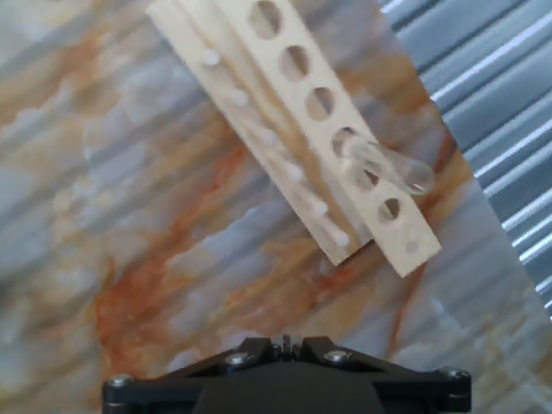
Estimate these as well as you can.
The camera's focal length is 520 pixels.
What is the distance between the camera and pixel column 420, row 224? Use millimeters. 339 mm
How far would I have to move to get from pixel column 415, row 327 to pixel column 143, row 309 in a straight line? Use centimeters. 24.1 cm
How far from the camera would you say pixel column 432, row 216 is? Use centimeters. 43.6 cm
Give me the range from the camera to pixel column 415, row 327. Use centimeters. 47.3 cm
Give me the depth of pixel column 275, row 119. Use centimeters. 36.2 cm
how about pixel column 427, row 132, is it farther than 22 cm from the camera yes
